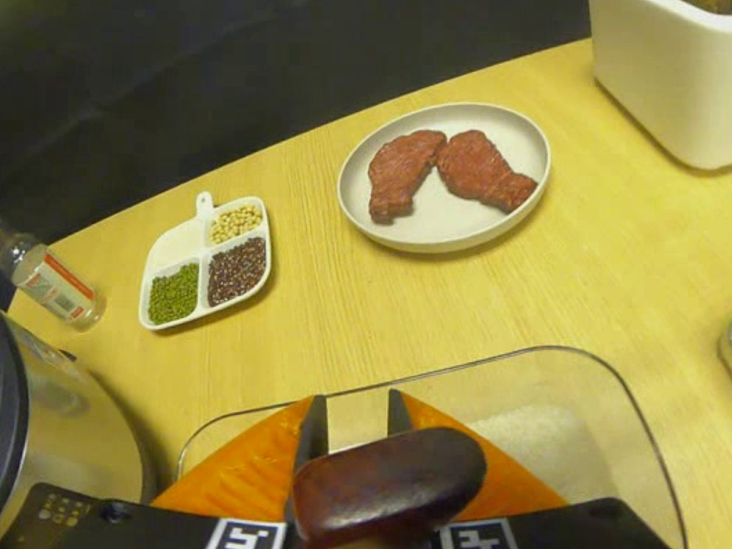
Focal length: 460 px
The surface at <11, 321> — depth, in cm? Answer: 24 cm
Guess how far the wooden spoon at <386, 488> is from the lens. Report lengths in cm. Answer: 8 cm
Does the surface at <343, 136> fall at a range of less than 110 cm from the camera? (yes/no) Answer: yes
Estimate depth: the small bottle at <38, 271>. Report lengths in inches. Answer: 15 in
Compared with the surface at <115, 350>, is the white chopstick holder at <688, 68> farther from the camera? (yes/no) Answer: no
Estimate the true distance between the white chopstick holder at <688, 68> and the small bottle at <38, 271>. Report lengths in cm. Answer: 64 cm
